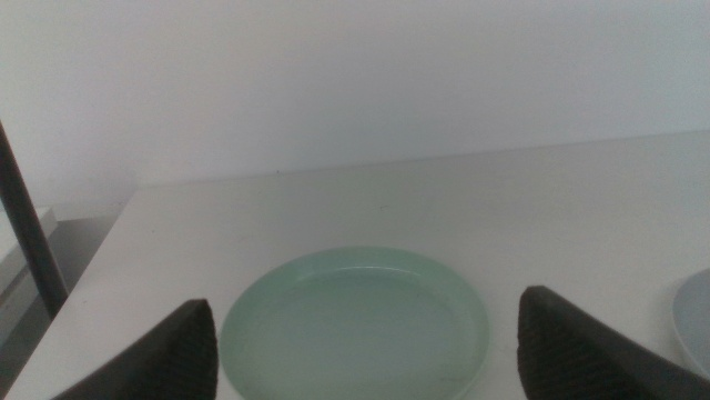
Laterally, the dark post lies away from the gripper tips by 268 millimetres to the left.
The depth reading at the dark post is 406 millimetres.
